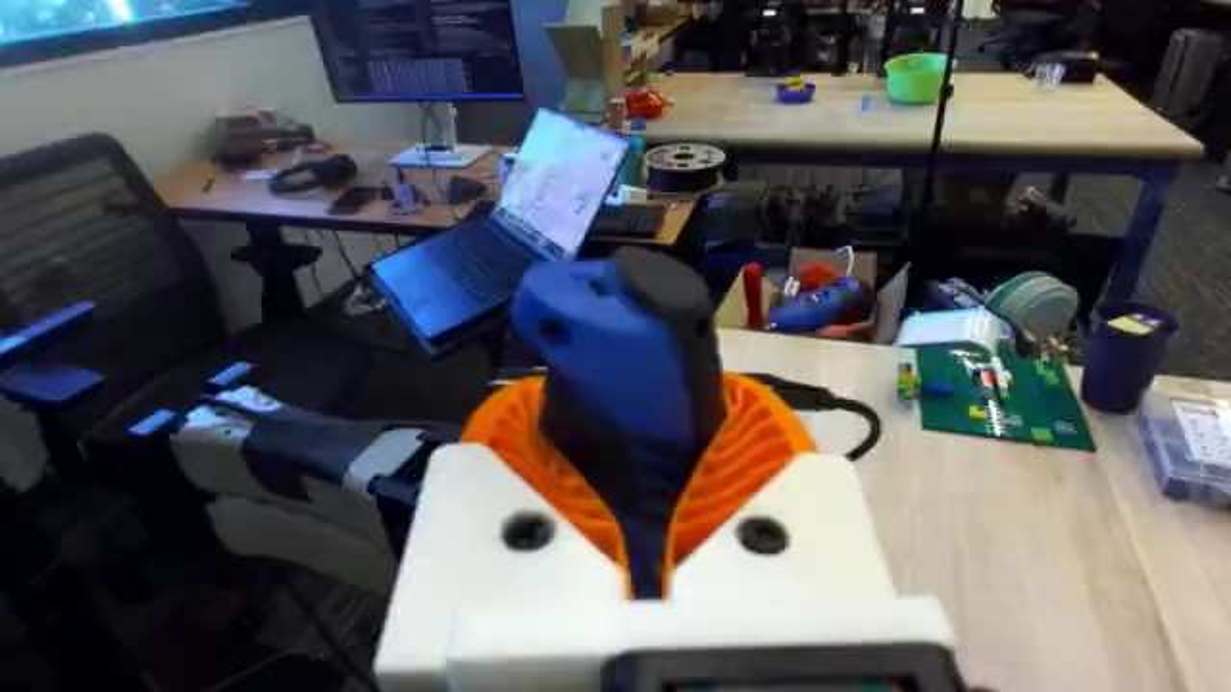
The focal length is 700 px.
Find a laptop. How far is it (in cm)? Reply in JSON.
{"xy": [447, 281], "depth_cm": 110.1}
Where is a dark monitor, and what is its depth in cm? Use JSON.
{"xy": [408, 49], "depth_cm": 183.2}
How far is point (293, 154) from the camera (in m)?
2.169
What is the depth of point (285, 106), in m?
2.538
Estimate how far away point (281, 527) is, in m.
0.473
